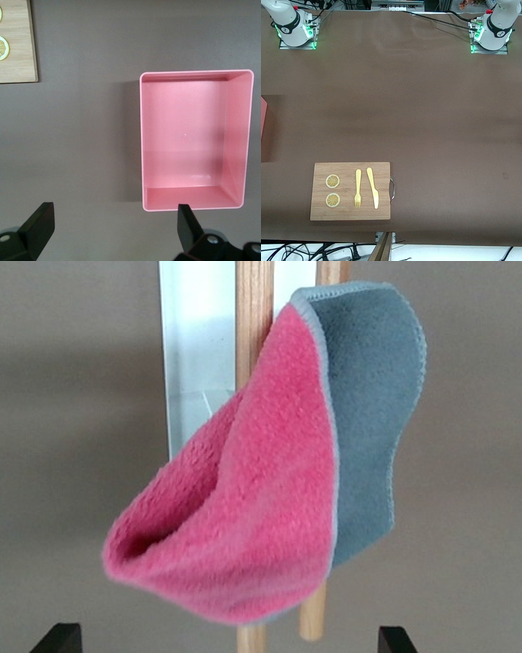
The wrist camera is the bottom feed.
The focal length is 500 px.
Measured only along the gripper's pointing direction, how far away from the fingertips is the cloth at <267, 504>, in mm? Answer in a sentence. The along-axis distance from the fingertips to the cloth at <267, 504> works out to 20mm.
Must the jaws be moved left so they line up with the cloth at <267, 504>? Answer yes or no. No.
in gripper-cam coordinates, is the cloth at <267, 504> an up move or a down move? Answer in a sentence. In my own camera frame, to point at the cloth at <267, 504> I have to go up.
